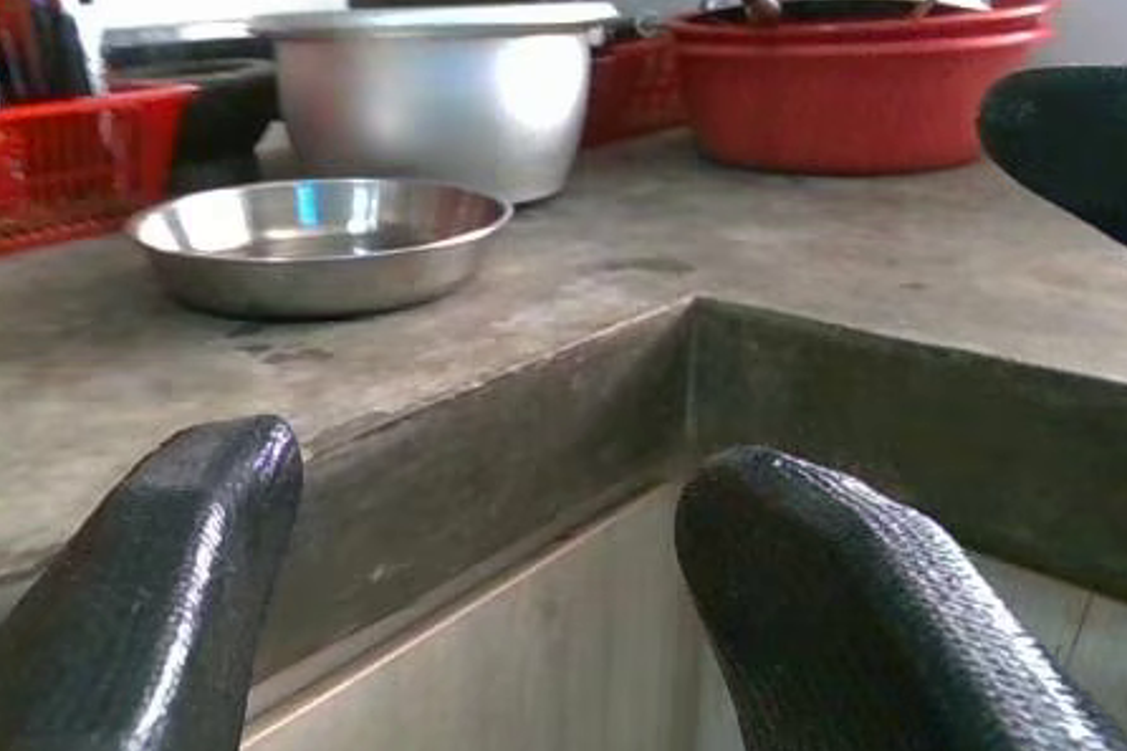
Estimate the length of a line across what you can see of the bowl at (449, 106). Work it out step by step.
Actual size ≈ 19.5 cm
Opposite edges: (285, 113), (585, 101)
Apparent size = √((585 − 285)² + (113 − 101)²) = 300 px
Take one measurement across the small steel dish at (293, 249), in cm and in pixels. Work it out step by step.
Actual size ≈ 15.3 cm
Opposite edges: (145, 249), (483, 249)
Apparent size = 483 − 145 = 338 px
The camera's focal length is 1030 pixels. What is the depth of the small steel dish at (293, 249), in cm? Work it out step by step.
Depth = focal length × actual size / apparent size = 1030 × 15.3 / 338 = 46.6 cm
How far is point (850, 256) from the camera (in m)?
0.533
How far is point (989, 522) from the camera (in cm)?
40.7
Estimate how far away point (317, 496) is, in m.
0.342
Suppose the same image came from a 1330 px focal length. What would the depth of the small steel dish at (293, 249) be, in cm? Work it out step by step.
Depth = focal length × actual size / apparent size = 1330 × 15.3 / 338 = 60.2 cm
